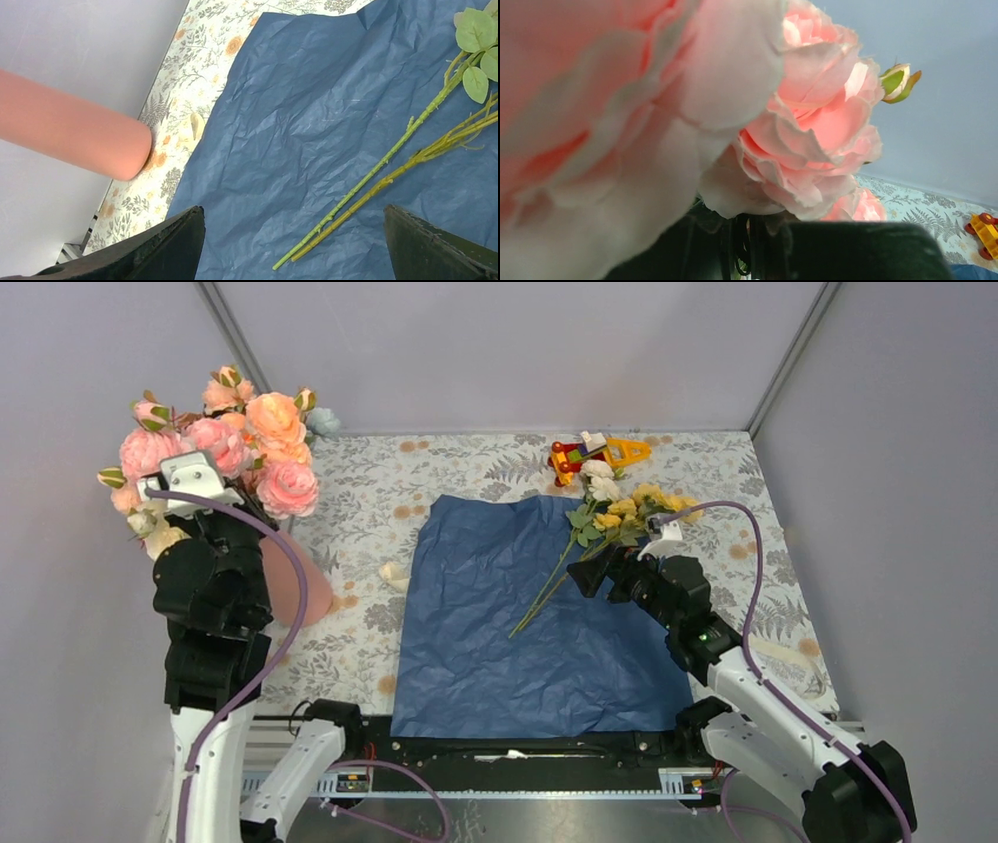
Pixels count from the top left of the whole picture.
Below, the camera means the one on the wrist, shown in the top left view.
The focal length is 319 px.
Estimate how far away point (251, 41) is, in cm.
47.1
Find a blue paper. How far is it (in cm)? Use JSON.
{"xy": [275, 103], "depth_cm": 43.2}
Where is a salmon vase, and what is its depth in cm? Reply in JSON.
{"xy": [69, 125], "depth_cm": 50.3}
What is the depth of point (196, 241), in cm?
13.7
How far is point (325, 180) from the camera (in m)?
0.345
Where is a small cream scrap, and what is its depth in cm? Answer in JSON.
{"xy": [195, 125], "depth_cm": 53.6}
